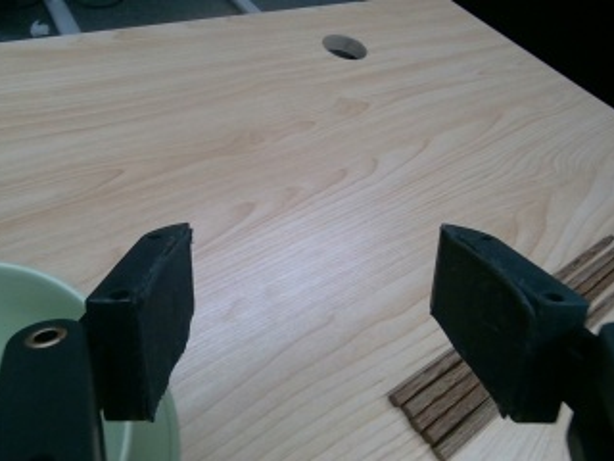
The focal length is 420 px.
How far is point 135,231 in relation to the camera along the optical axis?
29.1 centimetres

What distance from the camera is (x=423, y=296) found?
33.0cm

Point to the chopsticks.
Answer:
[448,396]

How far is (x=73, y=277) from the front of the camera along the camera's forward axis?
0.249 m

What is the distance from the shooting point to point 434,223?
0.379m

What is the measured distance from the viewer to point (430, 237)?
369 mm
